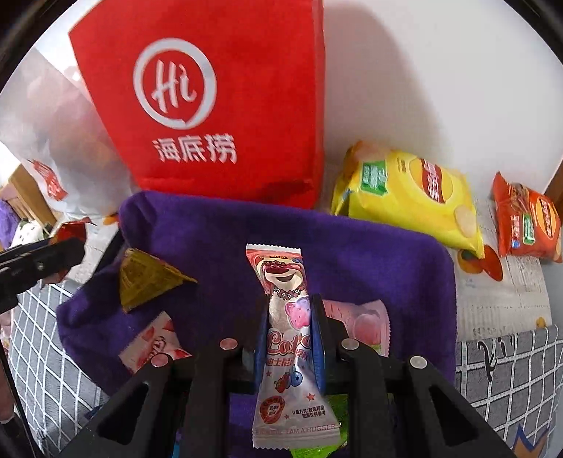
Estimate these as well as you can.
Distance from the surface at x=348, y=221 to the surface at x=377, y=253?
A. 82 mm
B. 39 mm
C. 19 mm
-> B. 39 mm
Of the surface at x=377, y=83 and the surface at x=192, y=393, which is a longer way from the camera?
A. the surface at x=377, y=83
B. the surface at x=192, y=393
-> A. the surface at x=377, y=83
how far is it the surface at x=327, y=360 to the surface at x=175, y=198
A. 96 mm
B. 146 mm
C. 63 mm
D. 223 mm
-> D. 223 mm
I'm checking: the surface at x=368, y=113 further than 100 mm from the camera?
A. No
B. Yes
-> B. Yes
Depth ordering question: the surface at x=327, y=360 in front of the surface at x=348, y=221 relative to the camera?
A. No
B. Yes
-> B. Yes
